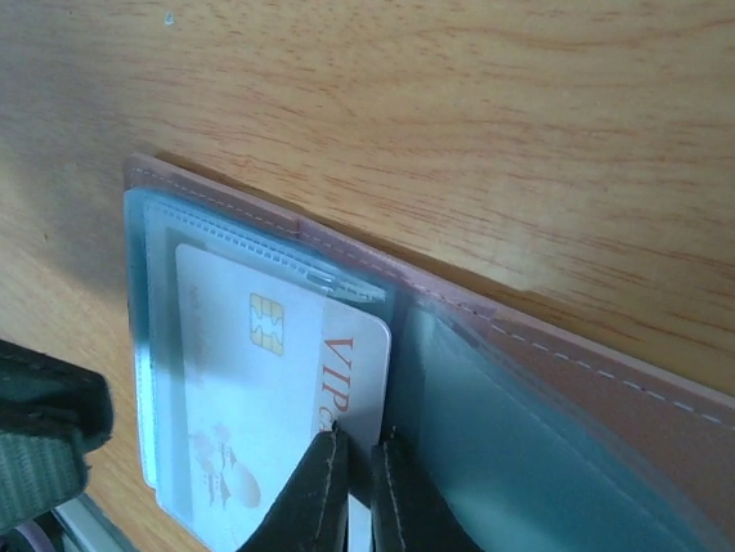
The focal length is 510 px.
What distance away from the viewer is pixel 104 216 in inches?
5.85

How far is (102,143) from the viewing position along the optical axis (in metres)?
0.139

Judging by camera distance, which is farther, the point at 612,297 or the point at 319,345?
the point at 319,345

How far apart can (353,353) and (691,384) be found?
1.93 inches

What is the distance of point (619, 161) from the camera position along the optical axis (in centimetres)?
6.3

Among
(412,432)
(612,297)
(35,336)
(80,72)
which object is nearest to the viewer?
(612,297)

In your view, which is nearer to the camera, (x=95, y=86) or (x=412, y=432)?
(x=412, y=432)

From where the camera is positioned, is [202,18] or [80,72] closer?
[202,18]

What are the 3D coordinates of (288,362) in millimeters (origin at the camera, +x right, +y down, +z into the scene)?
(-15, 17, 97)

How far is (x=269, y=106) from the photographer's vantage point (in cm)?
9.6

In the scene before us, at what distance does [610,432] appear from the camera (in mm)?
72

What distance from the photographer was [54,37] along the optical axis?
0.140m

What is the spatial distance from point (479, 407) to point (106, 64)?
0.402ft

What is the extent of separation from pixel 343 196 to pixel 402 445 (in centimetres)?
4.4

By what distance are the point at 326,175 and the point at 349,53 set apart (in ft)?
0.069

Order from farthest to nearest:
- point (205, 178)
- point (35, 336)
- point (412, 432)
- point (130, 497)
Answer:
point (35, 336)
point (130, 497)
point (205, 178)
point (412, 432)

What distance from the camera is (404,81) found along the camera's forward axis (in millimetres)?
78

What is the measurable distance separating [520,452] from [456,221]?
0.037 m

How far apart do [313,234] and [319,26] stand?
0.036 m

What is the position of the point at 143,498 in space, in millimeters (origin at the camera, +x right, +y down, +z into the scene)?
(-85, 85, 189)

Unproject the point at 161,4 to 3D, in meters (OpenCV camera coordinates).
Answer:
(-0.045, -0.059, 0.108)

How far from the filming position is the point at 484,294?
79mm

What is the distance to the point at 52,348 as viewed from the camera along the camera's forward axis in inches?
8.19
